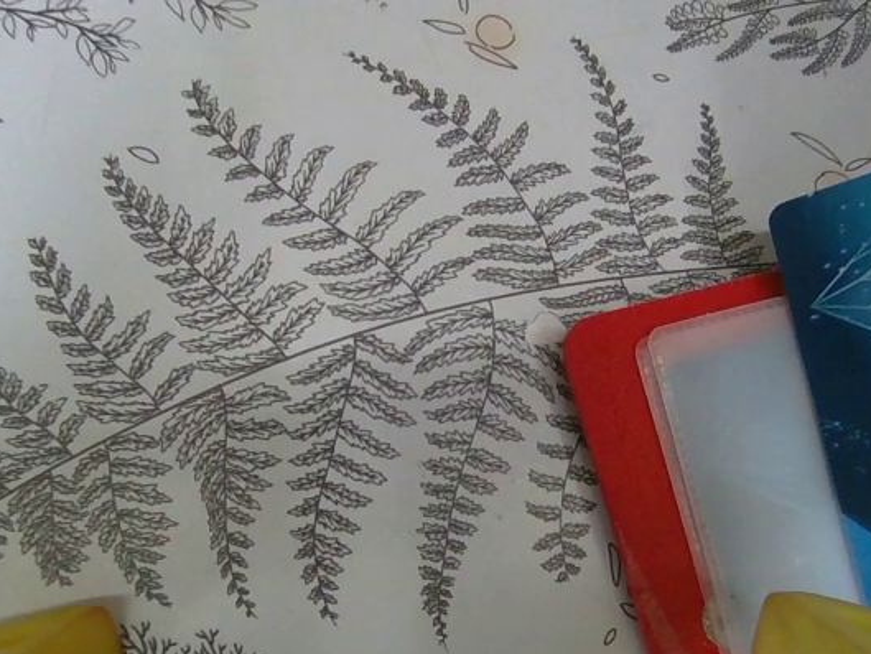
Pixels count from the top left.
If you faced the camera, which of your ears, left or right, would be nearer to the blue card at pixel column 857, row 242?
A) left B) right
A
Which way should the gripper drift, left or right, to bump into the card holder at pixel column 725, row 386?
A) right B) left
A
